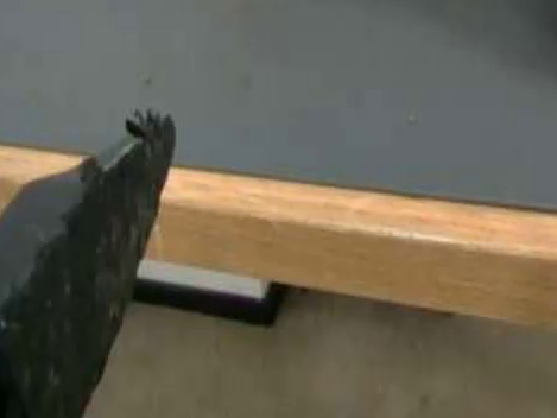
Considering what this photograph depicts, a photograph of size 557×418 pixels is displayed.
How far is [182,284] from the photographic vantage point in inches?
55.00

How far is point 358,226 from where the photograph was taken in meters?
0.22

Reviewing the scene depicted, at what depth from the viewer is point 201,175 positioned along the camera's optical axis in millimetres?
251

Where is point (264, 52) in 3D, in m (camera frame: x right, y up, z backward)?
(-0.007, 0.062, -0.307)

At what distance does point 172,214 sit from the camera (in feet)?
0.82

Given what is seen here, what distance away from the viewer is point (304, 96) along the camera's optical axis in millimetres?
275

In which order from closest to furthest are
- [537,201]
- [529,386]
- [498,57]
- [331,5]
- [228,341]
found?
[537,201]
[498,57]
[331,5]
[529,386]
[228,341]

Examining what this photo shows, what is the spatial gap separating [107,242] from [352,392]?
1137 millimetres

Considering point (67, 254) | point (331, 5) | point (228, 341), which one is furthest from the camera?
point (228, 341)

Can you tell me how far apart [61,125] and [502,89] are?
8.18 inches

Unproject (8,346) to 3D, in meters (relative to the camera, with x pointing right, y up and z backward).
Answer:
(-0.034, -0.013, -0.082)

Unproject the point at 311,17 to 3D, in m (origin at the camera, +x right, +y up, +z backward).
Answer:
(0.020, 0.083, -0.329)

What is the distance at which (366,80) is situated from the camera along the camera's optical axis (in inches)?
10.93

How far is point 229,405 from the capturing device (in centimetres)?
123.4

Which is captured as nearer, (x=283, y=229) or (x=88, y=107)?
(x=283, y=229)

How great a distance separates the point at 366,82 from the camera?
276 mm

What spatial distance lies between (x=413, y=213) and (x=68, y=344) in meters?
0.15

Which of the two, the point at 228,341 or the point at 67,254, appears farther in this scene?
the point at 228,341

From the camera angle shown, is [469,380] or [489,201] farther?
[469,380]

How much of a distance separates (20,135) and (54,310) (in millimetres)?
218

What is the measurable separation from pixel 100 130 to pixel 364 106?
122 millimetres

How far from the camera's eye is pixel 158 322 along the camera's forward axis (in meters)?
1.41
